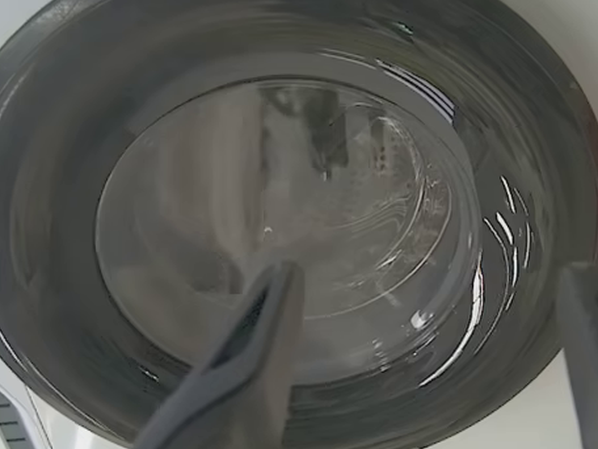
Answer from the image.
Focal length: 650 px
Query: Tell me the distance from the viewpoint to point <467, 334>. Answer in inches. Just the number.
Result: 20.4
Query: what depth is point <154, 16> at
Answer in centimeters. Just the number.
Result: 36.4
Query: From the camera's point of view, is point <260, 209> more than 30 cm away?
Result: yep
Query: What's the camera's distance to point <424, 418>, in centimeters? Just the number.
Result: 55.4
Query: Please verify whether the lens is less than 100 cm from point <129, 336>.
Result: yep
